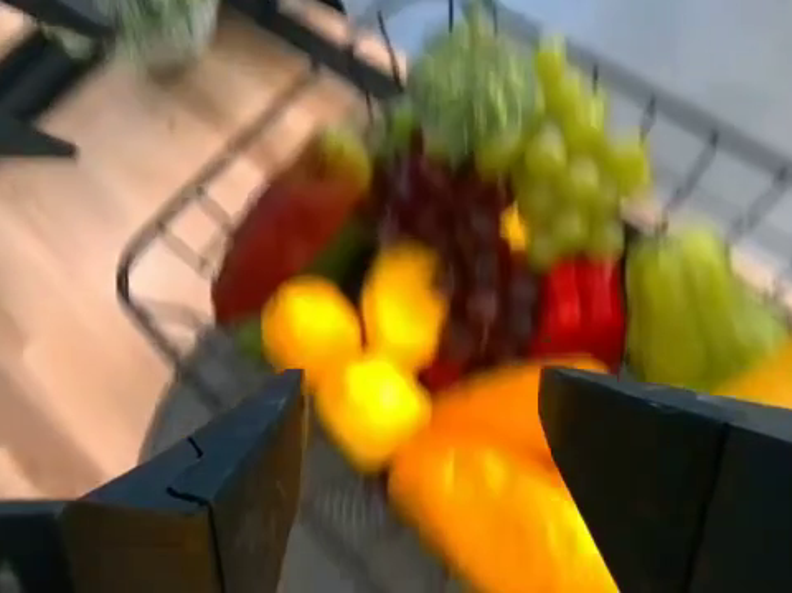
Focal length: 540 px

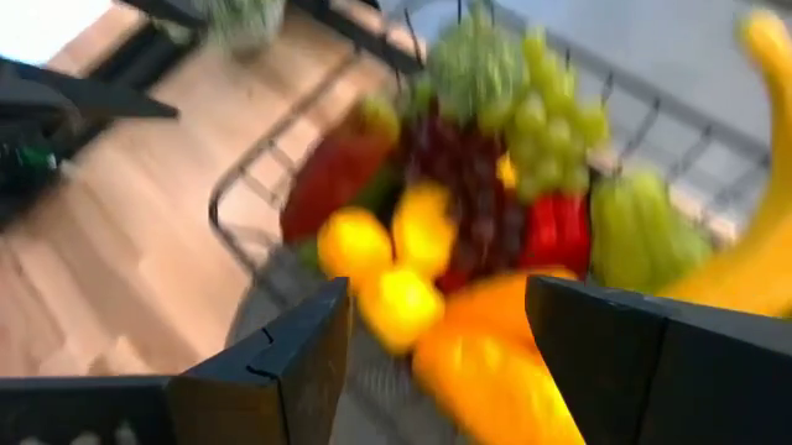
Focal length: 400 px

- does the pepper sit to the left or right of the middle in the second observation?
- Right
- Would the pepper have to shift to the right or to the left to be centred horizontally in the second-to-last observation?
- Left
